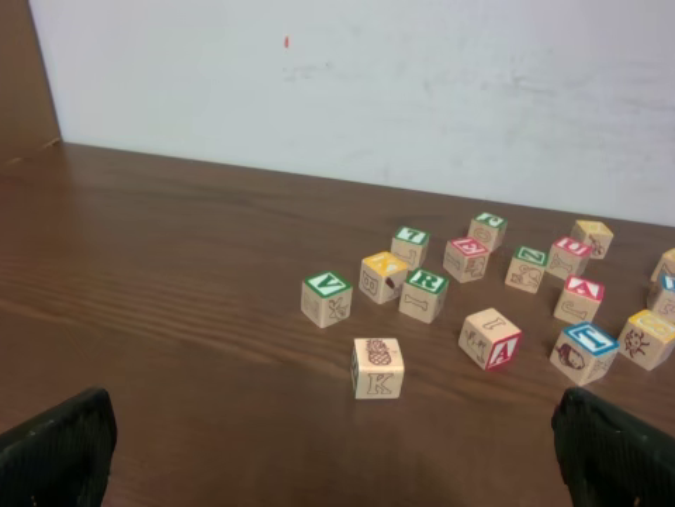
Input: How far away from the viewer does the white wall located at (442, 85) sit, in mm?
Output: about 549 millimeters
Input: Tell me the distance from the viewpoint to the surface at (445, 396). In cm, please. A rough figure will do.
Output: about 32 centimeters
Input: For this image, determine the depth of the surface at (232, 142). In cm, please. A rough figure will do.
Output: about 63 centimeters
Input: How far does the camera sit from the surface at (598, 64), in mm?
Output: about 508 millimeters
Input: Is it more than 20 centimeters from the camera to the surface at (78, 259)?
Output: yes
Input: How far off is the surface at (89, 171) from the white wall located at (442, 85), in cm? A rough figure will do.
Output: about 47 centimeters
